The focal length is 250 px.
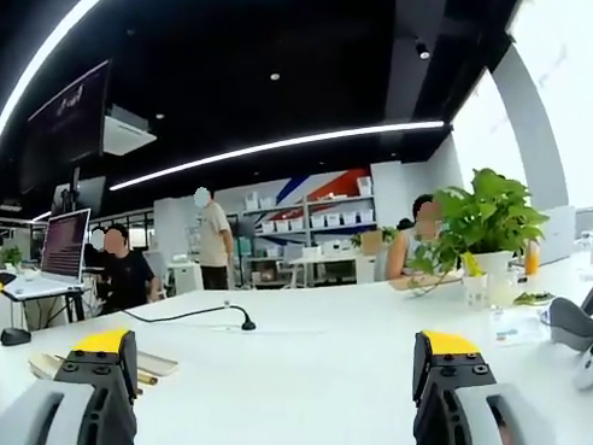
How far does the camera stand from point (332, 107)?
341.5 centimetres

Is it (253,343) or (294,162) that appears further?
(294,162)

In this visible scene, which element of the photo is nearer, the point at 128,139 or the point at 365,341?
the point at 365,341

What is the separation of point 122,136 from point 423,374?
12.250 feet

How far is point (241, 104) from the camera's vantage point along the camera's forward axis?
309.3 cm

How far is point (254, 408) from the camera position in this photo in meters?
0.261

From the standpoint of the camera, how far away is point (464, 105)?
2830 millimetres

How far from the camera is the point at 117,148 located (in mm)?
2965

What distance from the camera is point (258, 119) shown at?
355.6 cm

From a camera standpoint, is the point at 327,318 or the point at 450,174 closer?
the point at 327,318

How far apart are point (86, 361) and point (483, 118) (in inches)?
149.69

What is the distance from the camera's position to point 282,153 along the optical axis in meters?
4.961

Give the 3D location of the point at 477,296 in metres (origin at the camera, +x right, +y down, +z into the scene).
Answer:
(0.452, 0.180, 0.492)

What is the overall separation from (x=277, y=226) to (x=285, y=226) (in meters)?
0.161

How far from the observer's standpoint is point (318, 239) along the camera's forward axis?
525.1cm

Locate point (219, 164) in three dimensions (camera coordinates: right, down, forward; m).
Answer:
(-1.590, -1.216, 5.053)

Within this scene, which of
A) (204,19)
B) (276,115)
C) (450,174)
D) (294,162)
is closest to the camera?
(204,19)

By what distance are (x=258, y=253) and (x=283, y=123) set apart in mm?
2856

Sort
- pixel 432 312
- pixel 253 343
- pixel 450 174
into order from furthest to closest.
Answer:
pixel 450 174
pixel 432 312
pixel 253 343

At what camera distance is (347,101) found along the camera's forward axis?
3.259 metres

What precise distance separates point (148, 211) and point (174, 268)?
280.6 cm

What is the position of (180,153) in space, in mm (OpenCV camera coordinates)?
(-2108, -1264, 4178)

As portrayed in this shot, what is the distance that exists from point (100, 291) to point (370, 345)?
7.514ft
